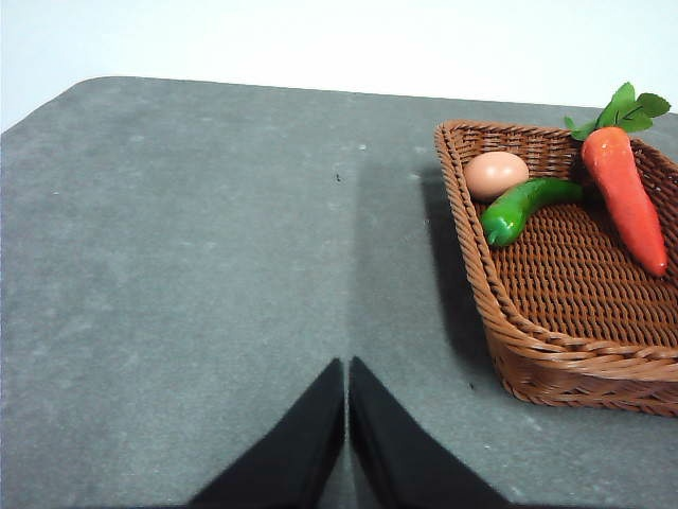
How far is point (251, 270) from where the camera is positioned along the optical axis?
33.8 cm

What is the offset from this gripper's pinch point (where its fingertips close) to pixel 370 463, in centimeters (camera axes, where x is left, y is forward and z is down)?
(-0.3, -3.5, 0.9)

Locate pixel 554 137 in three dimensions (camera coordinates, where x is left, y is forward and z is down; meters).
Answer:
(-0.187, 0.436, -0.106)

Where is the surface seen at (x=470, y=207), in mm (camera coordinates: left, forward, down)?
(-78, 304, -30)

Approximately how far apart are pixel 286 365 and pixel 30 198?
276mm

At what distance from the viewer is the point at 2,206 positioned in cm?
38.0

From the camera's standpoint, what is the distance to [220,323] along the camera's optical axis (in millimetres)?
293

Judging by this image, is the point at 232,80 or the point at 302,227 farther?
the point at 232,80

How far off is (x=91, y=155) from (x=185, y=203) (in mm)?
134

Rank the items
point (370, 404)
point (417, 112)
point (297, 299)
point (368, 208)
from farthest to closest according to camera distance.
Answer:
point (417, 112) > point (368, 208) > point (297, 299) > point (370, 404)

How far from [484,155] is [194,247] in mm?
251

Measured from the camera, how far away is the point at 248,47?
0.656 meters

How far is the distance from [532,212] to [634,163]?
9.3 centimetres

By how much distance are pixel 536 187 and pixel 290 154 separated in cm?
24.5

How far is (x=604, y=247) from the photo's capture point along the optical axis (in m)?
0.373

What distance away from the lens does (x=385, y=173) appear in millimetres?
484

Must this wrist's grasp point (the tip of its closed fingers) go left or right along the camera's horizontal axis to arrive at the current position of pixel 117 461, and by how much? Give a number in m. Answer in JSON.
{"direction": "left", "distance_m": 0.105}

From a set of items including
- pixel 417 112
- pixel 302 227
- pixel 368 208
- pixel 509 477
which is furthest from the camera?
pixel 417 112

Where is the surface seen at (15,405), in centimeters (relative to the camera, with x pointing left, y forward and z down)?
(16.3, 23.7, 7.4)

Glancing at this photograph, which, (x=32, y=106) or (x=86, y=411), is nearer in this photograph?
(x=86, y=411)

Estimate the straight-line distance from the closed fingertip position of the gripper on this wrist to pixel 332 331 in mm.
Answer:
173

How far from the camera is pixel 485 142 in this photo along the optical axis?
1.436 feet

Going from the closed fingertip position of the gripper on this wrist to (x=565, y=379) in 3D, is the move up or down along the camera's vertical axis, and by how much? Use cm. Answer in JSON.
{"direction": "down", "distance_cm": 2.9}

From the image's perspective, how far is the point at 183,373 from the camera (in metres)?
0.261

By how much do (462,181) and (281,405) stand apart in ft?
0.631

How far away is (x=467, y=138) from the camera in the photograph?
0.435 metres

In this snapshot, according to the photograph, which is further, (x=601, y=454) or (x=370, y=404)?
(x=601, y=454)
